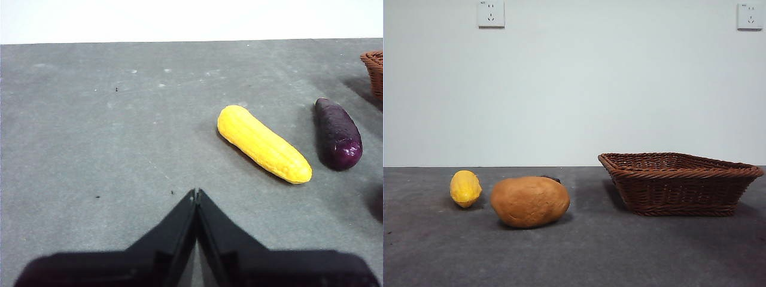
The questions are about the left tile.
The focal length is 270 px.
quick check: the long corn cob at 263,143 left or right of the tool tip Right
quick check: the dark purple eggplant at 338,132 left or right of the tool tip Right
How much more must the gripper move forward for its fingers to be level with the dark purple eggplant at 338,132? Approximately 18.2 centimeters
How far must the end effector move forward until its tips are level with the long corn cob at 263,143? Approximately 15.8 centimeters
